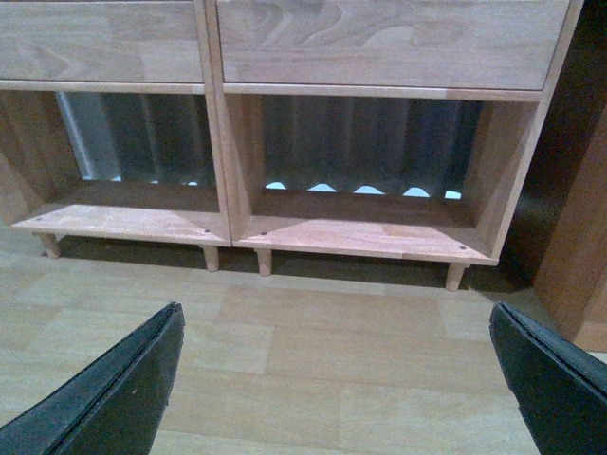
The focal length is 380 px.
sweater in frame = false
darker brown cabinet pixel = [579, 246]
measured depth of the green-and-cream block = no green-and-cream block in view
